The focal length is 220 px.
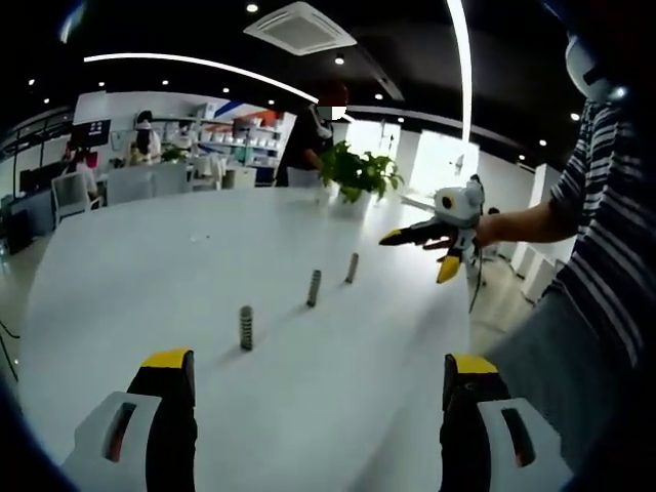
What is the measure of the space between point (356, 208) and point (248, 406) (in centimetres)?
84.6

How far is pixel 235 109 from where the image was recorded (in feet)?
13.99

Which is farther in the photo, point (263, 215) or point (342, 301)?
point (263, 215)

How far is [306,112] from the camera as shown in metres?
1.25

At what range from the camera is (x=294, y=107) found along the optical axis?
496.1cm

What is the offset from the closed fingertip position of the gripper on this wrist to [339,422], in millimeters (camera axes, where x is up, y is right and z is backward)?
(-98, 11, -43)

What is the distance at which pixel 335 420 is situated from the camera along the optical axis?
6.30 inches

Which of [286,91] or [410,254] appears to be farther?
[286,91]

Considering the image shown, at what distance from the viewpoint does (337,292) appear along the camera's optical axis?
1.215ft

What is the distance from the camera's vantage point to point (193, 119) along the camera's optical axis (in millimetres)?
3656

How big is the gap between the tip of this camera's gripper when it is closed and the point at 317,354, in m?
0.14

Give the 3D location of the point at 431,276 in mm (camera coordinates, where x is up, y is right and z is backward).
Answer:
(-54, 272, -503)

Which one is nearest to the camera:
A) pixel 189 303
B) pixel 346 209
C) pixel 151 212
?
pixel 189 303

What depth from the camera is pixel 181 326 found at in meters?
0.22

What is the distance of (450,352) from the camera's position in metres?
0.26

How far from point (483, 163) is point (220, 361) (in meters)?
5.90

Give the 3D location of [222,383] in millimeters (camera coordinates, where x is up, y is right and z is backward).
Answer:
(-129, -101, -172)

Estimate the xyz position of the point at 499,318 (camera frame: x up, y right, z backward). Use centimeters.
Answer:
(-75.6, 209.7, -187.6)

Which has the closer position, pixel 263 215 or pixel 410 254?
pixel 410 254

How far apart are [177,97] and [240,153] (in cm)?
253.1

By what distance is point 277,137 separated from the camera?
5.07 meters

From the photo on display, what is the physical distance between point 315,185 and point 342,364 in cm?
143.0

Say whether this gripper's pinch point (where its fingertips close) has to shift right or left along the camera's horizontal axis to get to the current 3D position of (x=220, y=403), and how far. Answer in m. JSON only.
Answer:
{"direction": "left", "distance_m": 0.100}

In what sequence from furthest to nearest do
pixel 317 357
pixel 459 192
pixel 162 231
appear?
pixel 162 231
pixel 459 192
pixel 317 357

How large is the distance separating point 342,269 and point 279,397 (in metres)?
0.31

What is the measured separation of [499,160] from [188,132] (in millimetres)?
7380

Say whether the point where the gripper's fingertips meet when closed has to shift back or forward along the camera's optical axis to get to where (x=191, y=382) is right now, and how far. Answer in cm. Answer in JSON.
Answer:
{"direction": "back", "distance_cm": 4.0}
